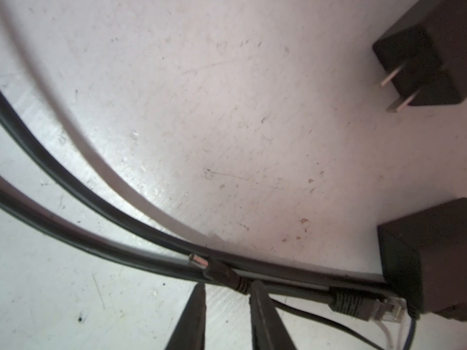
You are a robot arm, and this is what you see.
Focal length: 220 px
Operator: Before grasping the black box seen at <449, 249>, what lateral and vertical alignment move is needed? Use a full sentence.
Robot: In the plane perpendicular to the gripper's axis, the tool must move to align with the black box seen at <449, 249> by 10.0 cm right and 1.4 cm up.
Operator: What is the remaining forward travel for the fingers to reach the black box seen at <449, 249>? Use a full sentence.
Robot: The black box seen at <449, 249> lies ahead of the gripper tips, along the gripper axis, by 1.0 cm.
